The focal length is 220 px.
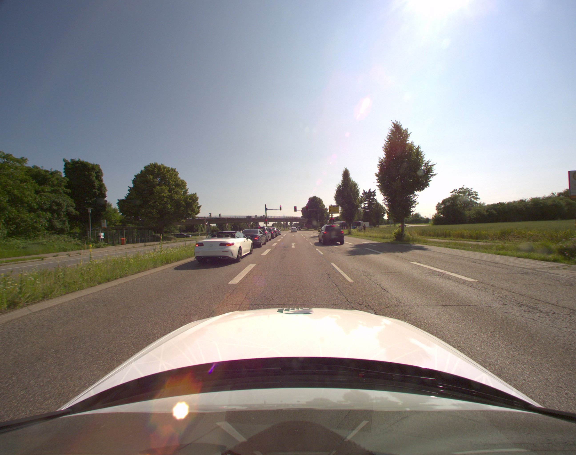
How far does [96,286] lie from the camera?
17.9ft

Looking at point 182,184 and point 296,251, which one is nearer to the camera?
point 296,251

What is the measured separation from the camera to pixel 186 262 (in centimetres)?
976

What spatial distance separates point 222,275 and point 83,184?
38.4 meters

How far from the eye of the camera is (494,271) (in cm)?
704

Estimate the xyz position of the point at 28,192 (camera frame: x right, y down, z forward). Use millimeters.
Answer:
(-25783, -3258, 21098)

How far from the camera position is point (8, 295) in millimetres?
4061

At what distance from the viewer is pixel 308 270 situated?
24.4ft

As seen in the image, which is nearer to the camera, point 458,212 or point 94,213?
point 94,213

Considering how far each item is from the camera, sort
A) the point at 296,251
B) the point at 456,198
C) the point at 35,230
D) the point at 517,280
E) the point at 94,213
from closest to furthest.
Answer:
the point at 517,280, the point at 296,251, the point at 35,230, the point at 94,213, the point at 456,198

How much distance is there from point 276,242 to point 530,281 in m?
17.7

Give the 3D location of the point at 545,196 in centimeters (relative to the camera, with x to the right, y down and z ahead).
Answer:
(6832, -780, 5814)

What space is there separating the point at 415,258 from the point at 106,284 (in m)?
11.5

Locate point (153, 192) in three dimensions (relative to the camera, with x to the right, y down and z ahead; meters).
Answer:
(-25.20, -5.98, 39.26)

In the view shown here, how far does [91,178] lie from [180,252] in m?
32.6

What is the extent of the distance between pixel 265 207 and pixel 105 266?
4237 cm

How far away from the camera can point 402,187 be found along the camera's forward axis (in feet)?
66.5

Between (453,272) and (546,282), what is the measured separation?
1.93 m

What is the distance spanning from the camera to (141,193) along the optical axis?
37561 millimetres

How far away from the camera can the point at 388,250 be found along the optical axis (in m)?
12.7

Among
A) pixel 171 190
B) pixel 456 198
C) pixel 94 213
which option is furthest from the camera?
pixel 456 198

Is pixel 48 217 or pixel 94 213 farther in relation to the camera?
pixel 94 213

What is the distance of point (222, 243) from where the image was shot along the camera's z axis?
883 centimetres
